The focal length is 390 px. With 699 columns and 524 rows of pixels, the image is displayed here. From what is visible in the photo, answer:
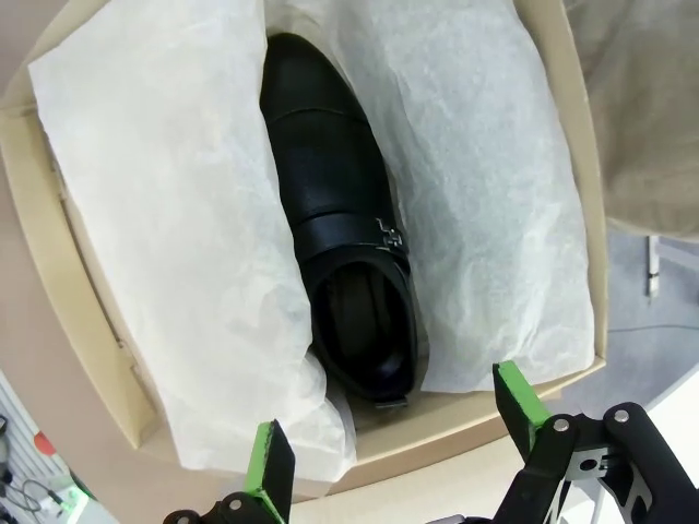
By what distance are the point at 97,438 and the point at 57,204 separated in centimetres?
27.8

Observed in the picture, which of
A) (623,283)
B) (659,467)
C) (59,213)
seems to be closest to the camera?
(659,467)

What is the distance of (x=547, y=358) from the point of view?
241mm

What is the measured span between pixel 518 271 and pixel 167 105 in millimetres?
217

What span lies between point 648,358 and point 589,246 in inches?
75.06

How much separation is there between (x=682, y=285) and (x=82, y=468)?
2.168m

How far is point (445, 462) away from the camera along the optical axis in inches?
17.05

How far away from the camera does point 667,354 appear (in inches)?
62.01

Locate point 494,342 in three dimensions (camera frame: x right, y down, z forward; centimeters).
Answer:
(8.4, 3.6, 23.0)

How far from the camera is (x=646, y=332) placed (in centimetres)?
149.3

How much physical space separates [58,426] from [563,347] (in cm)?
53.3

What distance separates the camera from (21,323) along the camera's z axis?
0.310m

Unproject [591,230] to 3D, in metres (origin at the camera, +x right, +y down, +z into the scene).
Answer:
(0.144, -0.033, 0.212)

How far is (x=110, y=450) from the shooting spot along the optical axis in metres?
0.381

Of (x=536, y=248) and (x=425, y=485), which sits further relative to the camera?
(x=425, y=485)

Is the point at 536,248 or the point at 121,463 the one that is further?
the point at 121,463

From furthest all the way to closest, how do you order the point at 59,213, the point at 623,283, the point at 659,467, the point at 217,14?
the point at 623,283 → the point at 59,213 → the point at 217,14 → the point at 659,467

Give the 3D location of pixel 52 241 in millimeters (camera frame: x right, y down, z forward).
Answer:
(-251, -35, 257)

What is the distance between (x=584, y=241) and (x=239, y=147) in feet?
0.681

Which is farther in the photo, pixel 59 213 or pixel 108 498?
pixel 108 498

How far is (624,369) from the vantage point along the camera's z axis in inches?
61.52

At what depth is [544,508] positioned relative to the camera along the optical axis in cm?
7.0

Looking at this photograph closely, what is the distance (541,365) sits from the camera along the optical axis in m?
0.243
